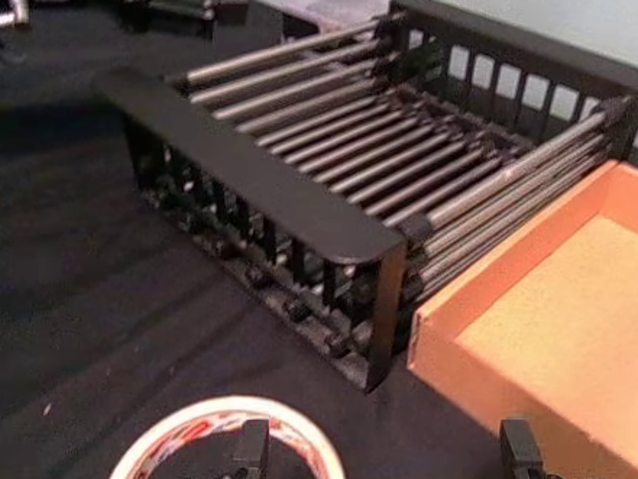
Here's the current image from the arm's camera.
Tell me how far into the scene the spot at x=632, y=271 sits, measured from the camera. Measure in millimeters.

328 mm

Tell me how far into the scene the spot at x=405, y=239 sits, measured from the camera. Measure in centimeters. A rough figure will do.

22 cm

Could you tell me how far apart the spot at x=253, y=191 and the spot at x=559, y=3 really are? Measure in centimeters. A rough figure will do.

36 cm

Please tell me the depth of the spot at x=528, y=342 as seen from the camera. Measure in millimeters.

285 mm

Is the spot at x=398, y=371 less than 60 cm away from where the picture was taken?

yes

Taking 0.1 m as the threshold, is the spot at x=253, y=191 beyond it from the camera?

yes

